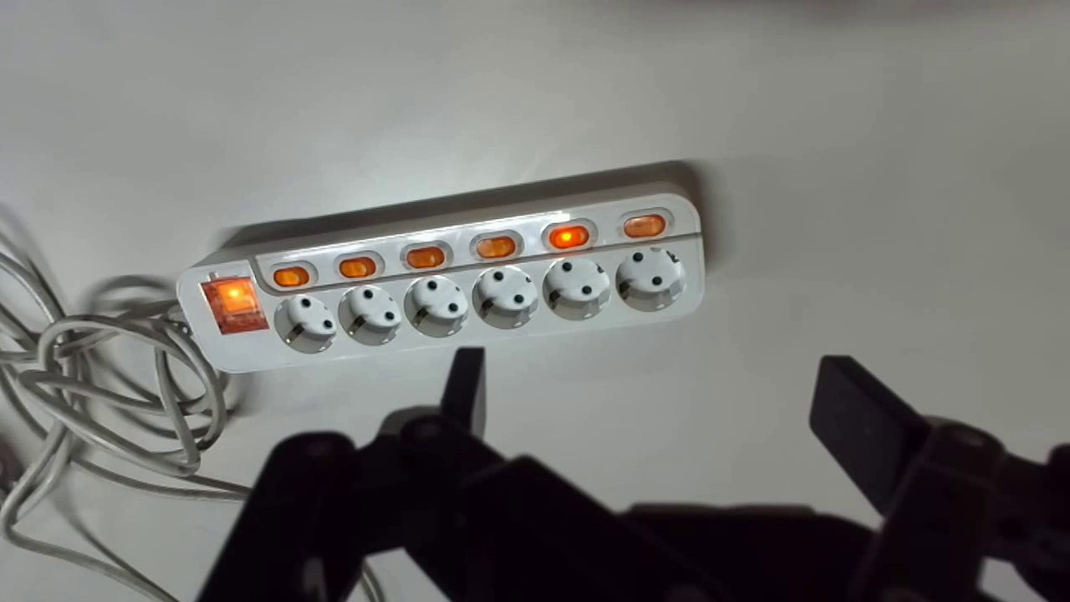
[request] How long is the white power strip at column 467, row 268, measured along its longest visible side? (Unit: mm)
[reply] About 310 mm.
[request] Grasp planning: width of the white power strip at column 467, row 268? (Unit: mm)
[reply] Around 78 mm, I'd say.
[request] Range to the white power strip at column 467, row 268? (Unit: mm)
[reply] About 352 mm from the camera.
